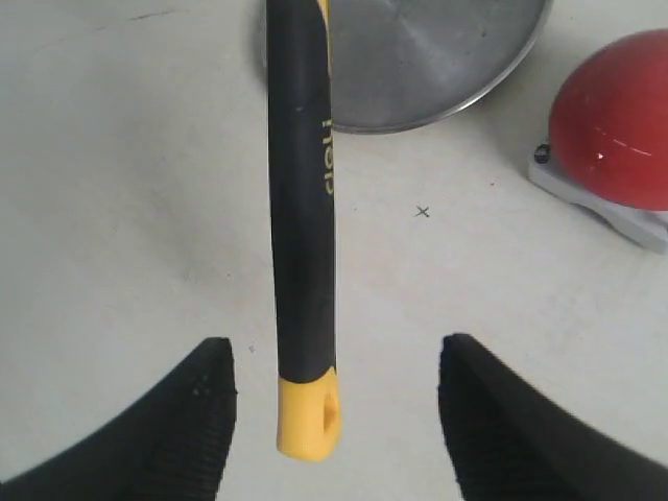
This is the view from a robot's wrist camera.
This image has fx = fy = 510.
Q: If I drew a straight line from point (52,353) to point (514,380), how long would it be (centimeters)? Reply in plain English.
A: approx 37.6 centimetres
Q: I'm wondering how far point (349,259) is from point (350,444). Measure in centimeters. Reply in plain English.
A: The distance is about 10.5 centimetres.
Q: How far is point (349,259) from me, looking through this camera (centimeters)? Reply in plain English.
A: Its depth is about 31.9 centimetres.
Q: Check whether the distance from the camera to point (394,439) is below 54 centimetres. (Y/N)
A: Y
